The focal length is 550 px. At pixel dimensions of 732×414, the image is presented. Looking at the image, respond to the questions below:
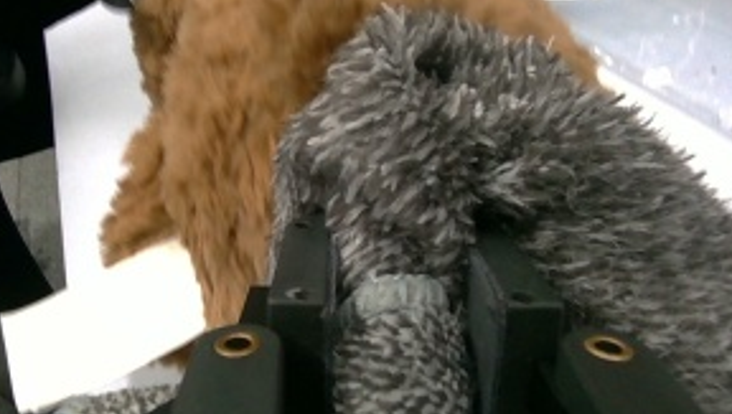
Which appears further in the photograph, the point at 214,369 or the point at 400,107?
the point at 400,107

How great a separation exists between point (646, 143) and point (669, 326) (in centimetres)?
3.5

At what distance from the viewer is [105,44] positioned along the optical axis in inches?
17.64

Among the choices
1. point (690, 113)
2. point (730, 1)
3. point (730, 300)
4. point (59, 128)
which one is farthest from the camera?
point (59, 128)

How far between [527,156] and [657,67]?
0.224 m

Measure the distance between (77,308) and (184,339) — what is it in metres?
0.042

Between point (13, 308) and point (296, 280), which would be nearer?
point (296, 280)

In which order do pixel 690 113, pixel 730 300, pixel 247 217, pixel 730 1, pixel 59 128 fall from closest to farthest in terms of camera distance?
pixel 730 300 < pixel 247 217 < pixel 690 113 < pixel 730 1 < pixel 59 128

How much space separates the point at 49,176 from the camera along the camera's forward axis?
1.575 meters

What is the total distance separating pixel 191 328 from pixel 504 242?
11.9 centimetres

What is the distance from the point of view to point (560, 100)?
10.7cm

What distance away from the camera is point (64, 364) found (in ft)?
0.564

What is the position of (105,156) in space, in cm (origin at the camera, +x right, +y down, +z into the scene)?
(-16.3, -3.2, 33.7)

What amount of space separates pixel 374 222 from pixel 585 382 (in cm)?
4.1

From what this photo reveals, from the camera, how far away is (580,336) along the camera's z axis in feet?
0.236

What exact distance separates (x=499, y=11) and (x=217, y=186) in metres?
0.101

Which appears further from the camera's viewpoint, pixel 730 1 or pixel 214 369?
pixel 730 1

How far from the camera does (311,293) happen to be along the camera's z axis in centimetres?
7.4

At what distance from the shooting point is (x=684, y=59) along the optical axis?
10.94 inches

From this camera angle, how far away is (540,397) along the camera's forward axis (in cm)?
7.2

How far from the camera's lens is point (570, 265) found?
93 mm

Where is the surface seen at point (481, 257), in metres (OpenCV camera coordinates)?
(0.018, 0.008, 0.086)

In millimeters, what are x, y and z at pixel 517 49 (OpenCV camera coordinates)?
(32, -34, 121)
